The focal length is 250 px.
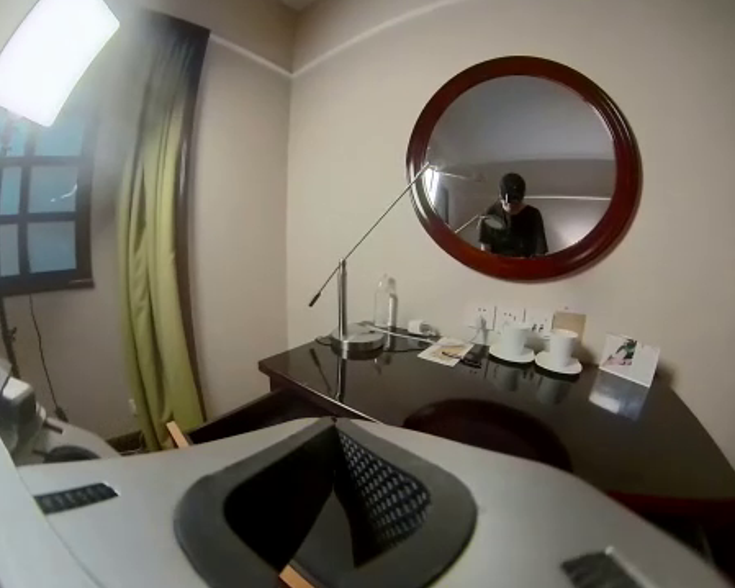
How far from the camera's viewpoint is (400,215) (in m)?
1.00

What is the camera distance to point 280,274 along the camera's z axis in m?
1.37

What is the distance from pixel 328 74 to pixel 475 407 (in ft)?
5.39

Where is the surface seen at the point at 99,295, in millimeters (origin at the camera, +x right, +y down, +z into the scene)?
(-1189, 8, 728)

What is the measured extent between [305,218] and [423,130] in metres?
0.74

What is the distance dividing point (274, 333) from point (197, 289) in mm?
526

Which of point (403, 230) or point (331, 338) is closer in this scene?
point (331, 338)

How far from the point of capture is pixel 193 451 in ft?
0.21

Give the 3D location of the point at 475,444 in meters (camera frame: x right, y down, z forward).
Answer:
(0.192, 0.255, 0.380)

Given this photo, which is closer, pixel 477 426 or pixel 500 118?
pixel 477 426

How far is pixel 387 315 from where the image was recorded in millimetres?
1066

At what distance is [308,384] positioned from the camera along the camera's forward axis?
564 mm

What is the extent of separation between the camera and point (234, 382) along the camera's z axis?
1176mm

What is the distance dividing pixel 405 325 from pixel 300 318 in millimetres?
641

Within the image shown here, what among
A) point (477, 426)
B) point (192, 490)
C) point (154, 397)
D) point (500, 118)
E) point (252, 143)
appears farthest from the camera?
point (252, 143)

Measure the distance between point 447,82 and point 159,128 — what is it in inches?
50.11

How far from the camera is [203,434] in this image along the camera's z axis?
0.41 meters

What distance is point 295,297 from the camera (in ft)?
4.56

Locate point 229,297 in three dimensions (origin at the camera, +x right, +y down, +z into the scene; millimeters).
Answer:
(-684, 17, 1118)

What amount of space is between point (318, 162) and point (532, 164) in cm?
98.6

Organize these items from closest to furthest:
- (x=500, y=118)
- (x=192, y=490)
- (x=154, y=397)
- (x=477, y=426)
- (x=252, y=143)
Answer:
1. (x=192, y=490)
2. (x=477, y=426)
3. (x=500, y=118)
4. (x=154, y=397)
5. (x=252, y=143)

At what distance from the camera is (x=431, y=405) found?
501 mm

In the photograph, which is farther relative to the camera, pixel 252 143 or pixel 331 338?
pixel 252 143
